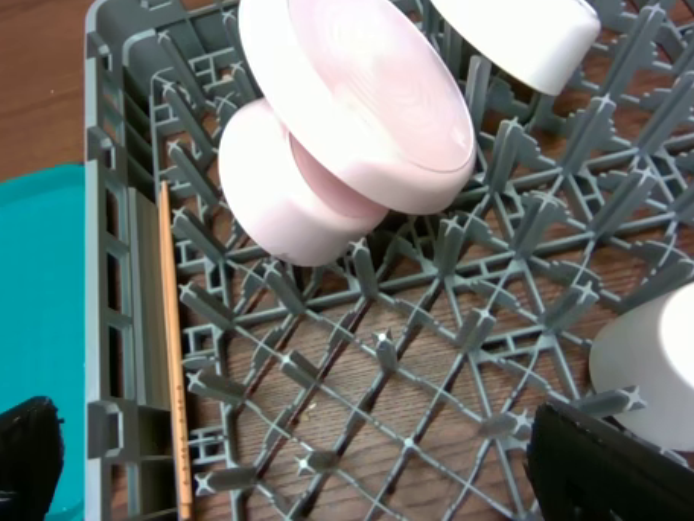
Q1. sideways offset the plate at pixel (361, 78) vs gripper
A1. right: 3.6 centimeters

Q2. left or right of the jaws: the grey rack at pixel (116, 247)
A2. left

Q3. what's the side-to-side gap from the fingers to the cup
A3. right: 16.7 centimeters

